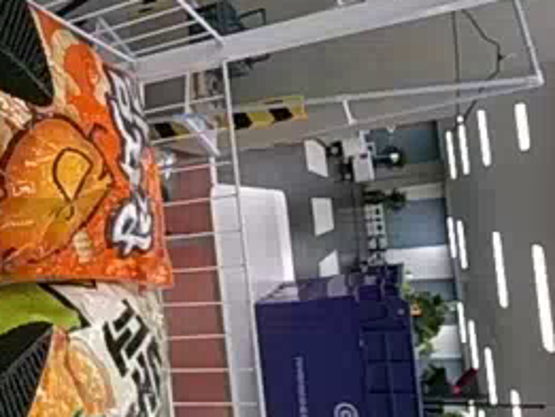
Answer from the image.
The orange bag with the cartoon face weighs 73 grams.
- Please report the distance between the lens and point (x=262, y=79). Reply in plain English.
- Approximately 2058 mm.
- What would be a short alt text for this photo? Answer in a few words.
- Sideways view of snack bags on a wire rack
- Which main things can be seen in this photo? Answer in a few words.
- Snack bags, white wire rack, blue box, plants, ceiling lights
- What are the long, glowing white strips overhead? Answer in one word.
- Lights
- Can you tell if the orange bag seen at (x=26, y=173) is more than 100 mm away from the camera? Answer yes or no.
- Yes
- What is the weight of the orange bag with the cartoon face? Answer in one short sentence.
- It weighs 73 grams.
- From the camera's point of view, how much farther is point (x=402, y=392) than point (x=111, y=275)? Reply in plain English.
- About 665 mm further away.
